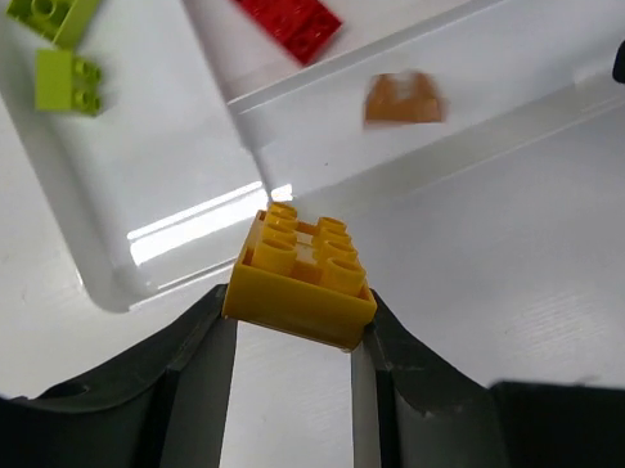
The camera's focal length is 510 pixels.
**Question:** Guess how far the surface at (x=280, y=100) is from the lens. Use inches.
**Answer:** 11.6 in

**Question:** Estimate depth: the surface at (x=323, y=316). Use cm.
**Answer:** 11.2 cm

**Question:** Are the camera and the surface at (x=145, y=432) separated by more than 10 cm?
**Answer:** no

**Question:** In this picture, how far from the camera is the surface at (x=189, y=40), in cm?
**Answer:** 29.4 cm

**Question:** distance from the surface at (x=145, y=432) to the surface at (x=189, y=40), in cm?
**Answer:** 27.0 cm

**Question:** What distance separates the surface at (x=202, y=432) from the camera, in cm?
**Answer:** 10.2 cm

